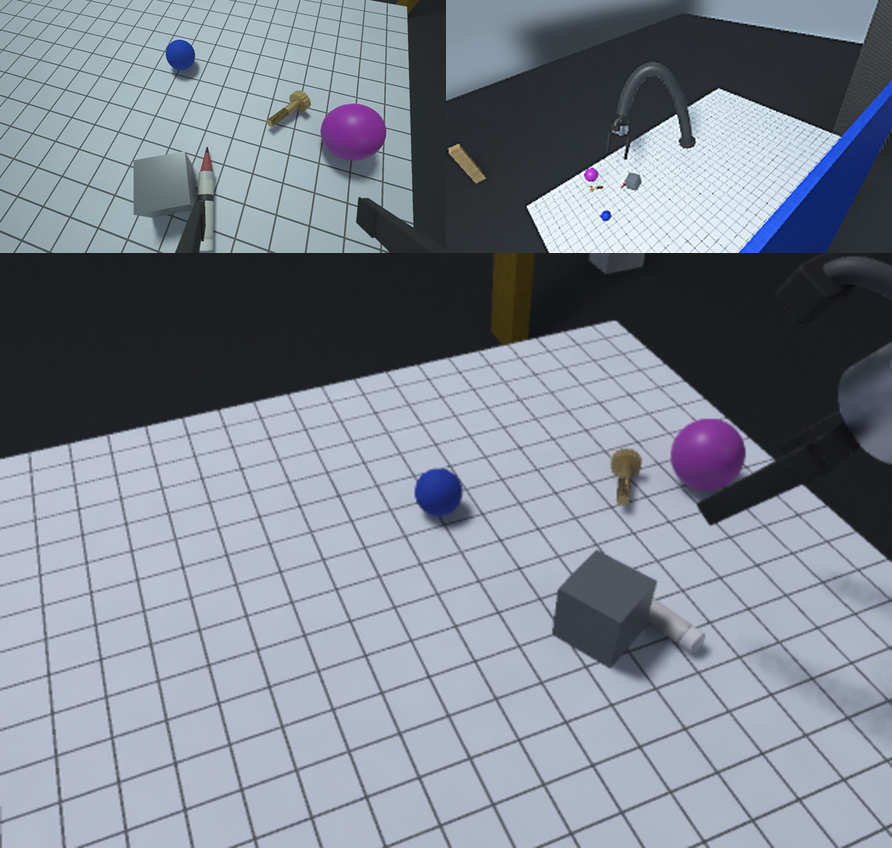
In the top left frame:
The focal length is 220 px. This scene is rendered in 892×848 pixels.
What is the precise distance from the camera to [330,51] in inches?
13.78

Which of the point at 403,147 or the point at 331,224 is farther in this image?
the point at 403,147

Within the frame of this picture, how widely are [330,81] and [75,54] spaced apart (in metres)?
0.404

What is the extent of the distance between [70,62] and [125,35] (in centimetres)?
9.7

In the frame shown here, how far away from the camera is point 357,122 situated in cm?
22.6

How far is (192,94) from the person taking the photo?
12.70 inches

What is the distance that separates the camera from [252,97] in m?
0.318

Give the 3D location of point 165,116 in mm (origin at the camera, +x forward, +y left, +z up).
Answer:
(309, 80, 14)

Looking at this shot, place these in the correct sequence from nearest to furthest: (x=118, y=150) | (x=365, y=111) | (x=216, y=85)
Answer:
(x=365, y=111) → (x=118, y=150) → (x=216, y=85)

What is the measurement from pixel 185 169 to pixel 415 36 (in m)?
2.017

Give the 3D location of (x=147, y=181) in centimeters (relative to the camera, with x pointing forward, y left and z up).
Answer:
(21.7, 7.5, -5.4)

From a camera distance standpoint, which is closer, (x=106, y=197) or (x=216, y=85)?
(x=106, y=197)

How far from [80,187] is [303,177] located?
10.67 inches

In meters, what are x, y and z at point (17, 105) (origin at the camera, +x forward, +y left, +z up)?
(0.324, 0.300, 0.031)

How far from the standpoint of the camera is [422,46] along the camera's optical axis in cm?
149.4

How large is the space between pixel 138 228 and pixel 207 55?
10.24 inches

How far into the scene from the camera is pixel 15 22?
0.401 m

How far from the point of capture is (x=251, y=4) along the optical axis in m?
0.403

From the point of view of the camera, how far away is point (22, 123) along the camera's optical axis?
0.311 m

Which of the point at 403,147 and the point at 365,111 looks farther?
the point at 403,147

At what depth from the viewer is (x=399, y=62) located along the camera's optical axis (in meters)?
0.337

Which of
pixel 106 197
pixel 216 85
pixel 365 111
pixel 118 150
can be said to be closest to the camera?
pixel 365 111

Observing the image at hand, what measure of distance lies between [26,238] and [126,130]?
0.518 ft
